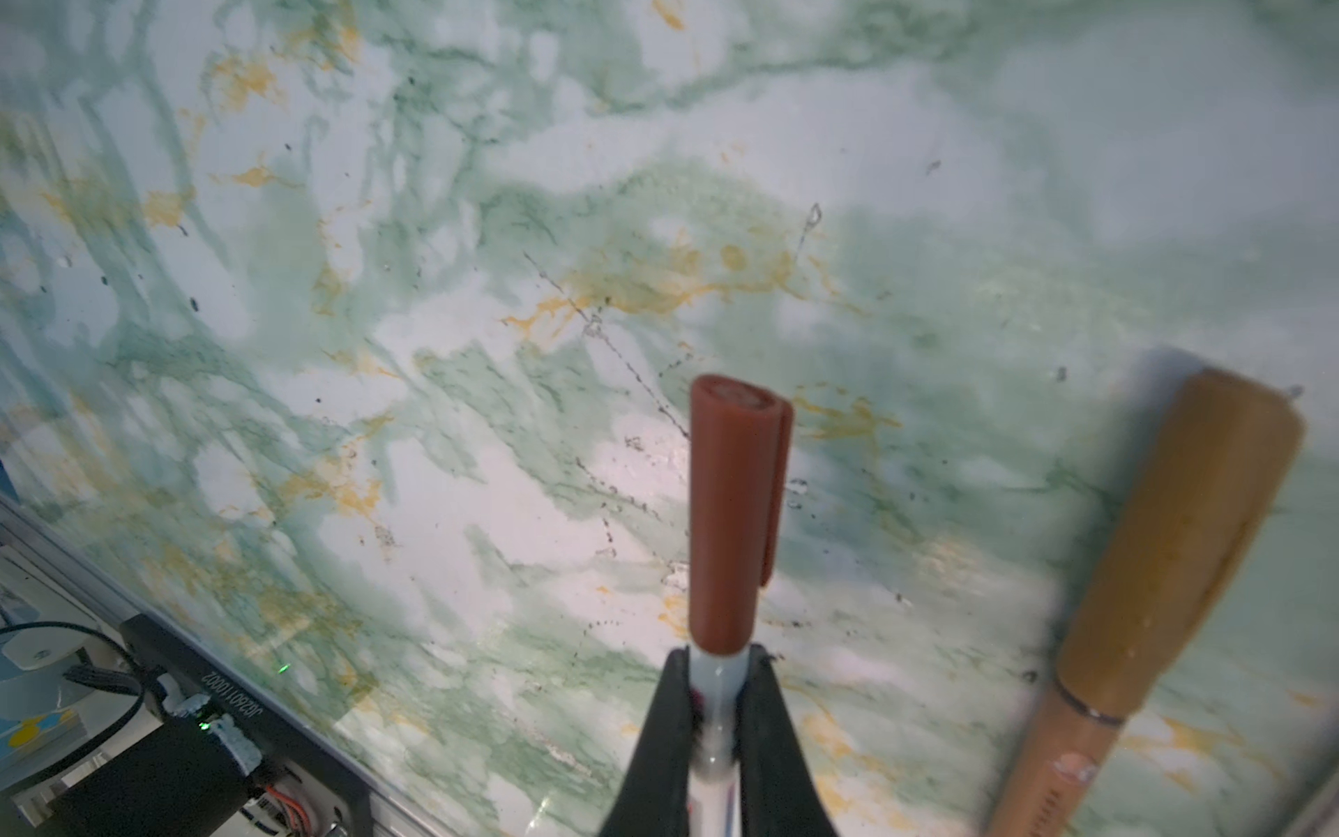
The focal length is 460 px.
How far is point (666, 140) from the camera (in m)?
0.09
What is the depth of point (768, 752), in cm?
6.6
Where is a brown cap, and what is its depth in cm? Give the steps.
Position in the image: (1229, 437)
Edge pixels: (1101, 712), (1255, 382)
Span in pixels = √((1255 - 1101)² + (712 - 382)²) = 364 px
Actual span ≈ 5.8 cm
Depth = focal length × actual span / span in pixels = 460 × 5.8 / 364 = 7.3 cm
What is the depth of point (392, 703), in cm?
20.9
